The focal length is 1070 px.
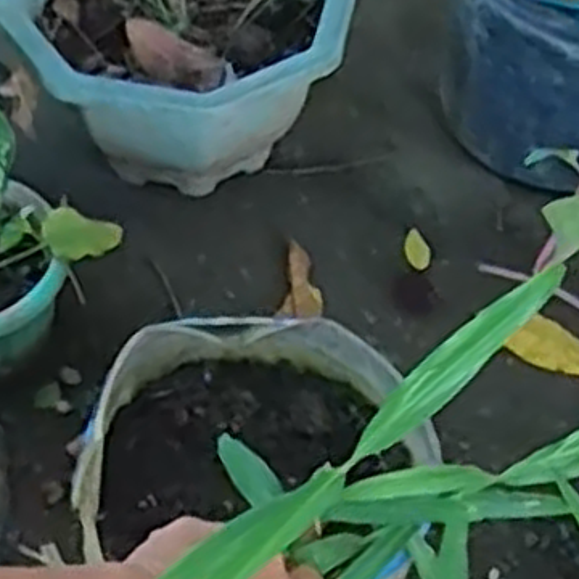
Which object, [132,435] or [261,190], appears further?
[261,190]

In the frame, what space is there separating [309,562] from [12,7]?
49.9 centimetres

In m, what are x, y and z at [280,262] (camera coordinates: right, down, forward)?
(-0.007, -0.022, 0.859)

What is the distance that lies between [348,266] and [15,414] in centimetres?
28.2

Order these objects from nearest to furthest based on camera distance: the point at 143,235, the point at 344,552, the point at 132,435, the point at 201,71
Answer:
the point at 344,552 < the point at 132,435 < the point at 201,71 < the point at 143,235

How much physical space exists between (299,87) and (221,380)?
24.7 centimetres

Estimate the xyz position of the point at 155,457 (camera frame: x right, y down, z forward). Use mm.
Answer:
(-80, 100, 642)

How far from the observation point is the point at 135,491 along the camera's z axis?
639 millimetres

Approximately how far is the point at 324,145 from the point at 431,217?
0.11m

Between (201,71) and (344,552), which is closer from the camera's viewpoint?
(344,552)

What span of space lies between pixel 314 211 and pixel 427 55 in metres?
0.24

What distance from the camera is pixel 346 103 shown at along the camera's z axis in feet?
3.13

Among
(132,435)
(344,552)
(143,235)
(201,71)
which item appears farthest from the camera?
(143,235)

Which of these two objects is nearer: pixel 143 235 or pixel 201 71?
pixel 201 71

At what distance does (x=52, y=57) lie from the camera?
0.77 m

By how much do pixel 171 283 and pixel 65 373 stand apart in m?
0.12

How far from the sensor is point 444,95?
946 millimetres

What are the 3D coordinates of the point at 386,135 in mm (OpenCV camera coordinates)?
(87, -137, 950)

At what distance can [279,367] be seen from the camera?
680 mm

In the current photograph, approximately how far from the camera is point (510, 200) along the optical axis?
932mm

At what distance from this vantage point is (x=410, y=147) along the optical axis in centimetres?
95.0

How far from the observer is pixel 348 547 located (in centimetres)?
53.9

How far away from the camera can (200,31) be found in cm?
82.3
